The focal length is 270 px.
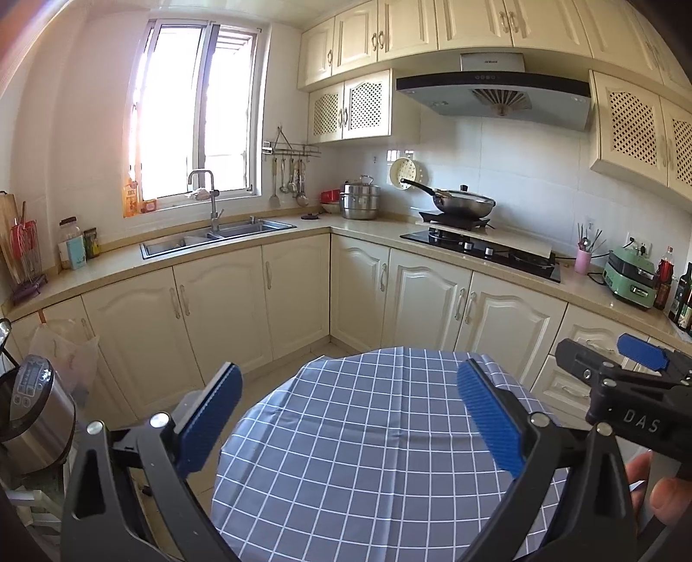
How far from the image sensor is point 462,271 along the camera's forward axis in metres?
0.997

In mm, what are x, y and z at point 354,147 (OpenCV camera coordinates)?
(46, -1109, 1871)

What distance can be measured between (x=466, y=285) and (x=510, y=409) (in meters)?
1.017

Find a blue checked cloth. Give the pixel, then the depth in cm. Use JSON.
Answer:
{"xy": [368, 453], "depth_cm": 32.5}

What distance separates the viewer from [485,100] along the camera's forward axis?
928 mm

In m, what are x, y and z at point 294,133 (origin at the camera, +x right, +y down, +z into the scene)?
(-0.390, -1.138, 1.680)

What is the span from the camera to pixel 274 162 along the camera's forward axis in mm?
1663

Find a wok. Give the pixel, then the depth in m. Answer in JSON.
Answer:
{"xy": [467, 207], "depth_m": 1.130}

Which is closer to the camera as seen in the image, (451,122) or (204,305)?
(204,305)

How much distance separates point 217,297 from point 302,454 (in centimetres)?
94.8

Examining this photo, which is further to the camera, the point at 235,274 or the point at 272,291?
the point at 272,291

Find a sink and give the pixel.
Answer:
(216,238)

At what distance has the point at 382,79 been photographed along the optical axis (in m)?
1.207

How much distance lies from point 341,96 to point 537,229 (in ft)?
4.861

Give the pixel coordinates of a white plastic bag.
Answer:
[65, 350]

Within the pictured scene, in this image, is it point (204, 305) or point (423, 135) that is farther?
point (423, 135)

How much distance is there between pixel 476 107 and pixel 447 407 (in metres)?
1.454

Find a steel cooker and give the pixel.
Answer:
(30,410)

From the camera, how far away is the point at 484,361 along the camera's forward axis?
20.43 inches

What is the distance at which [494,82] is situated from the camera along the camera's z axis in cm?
69.7

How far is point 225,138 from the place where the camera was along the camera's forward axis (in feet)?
4.788

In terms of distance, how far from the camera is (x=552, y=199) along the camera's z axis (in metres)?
1.045
